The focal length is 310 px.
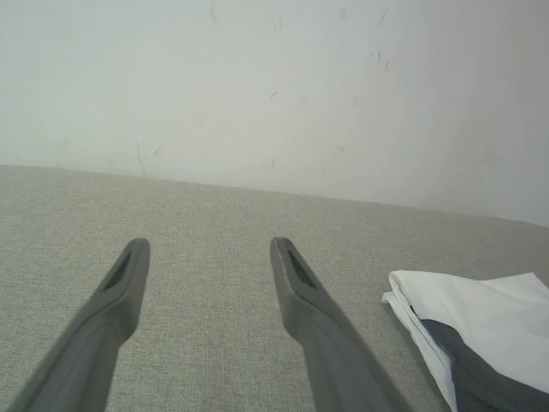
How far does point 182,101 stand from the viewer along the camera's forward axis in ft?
1.726

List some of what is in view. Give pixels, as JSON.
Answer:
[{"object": "garment", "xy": [500, 335]}]

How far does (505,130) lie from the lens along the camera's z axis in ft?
2.168

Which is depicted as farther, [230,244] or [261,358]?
[230,244]

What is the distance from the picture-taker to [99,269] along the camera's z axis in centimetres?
25.5

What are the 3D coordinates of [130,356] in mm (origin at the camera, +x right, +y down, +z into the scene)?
(-98, 103, 198)

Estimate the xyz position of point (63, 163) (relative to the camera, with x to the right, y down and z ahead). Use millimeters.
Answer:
(-416, -84, 552)

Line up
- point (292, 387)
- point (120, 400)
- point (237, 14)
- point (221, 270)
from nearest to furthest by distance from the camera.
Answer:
point (120, 400) → point (292, 387) → point (221, 270) → point (237, 14)

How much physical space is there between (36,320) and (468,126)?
73.6cm

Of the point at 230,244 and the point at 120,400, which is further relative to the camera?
the point at 230,244

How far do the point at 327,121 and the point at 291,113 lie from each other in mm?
70

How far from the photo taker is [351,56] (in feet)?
1.750

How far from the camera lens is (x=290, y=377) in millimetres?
215

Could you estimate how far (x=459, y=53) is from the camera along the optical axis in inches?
22.06

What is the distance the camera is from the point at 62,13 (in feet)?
1.373

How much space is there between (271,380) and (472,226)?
0.412 metres

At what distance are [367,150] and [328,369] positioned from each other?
2.015ft

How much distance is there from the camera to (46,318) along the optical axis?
8.07 inches
